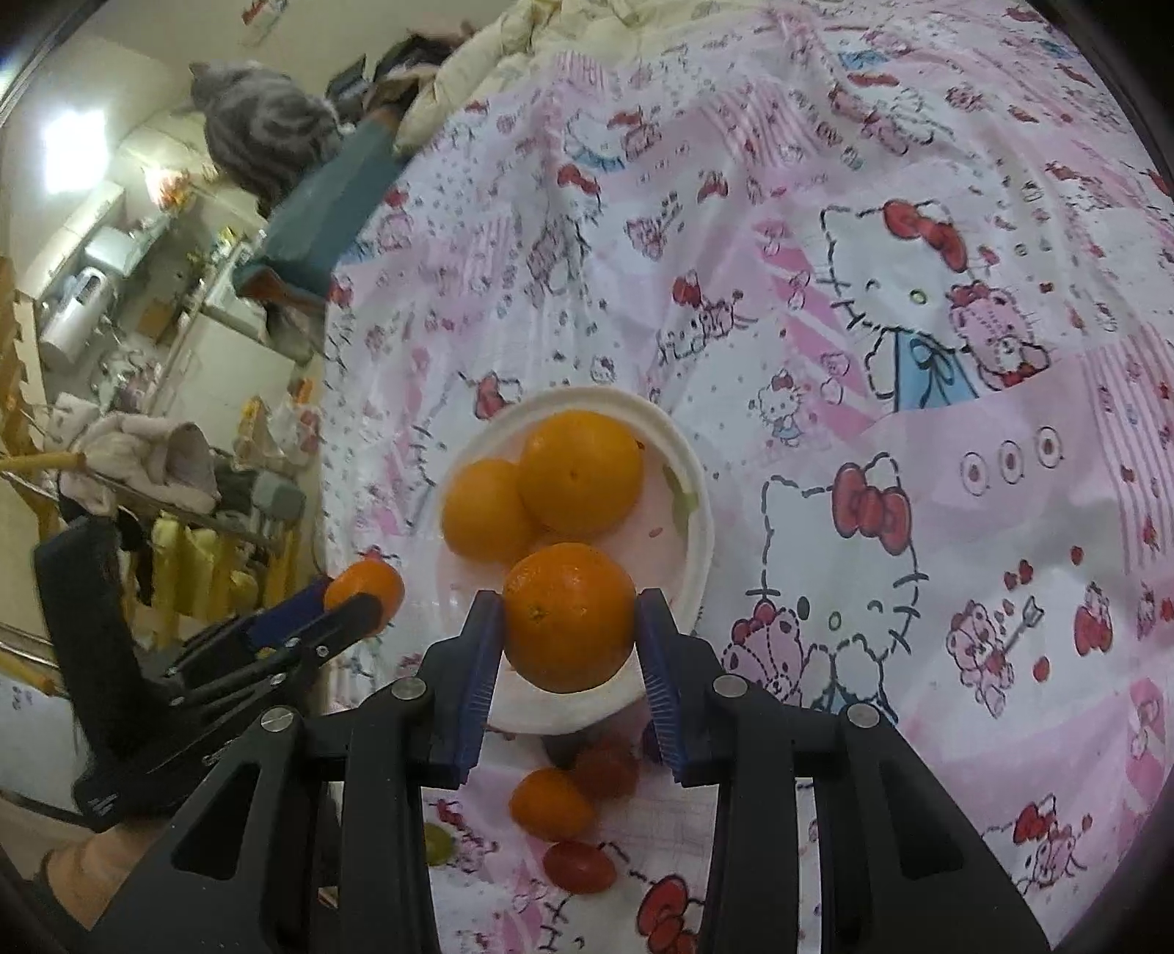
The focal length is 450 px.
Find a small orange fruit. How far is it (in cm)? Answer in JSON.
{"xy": [569, 597], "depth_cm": 11.6}
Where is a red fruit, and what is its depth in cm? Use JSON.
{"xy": [580, 869], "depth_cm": 16.4}
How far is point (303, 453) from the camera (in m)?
1.76
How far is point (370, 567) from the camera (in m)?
0.21
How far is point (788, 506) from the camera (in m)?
0.18
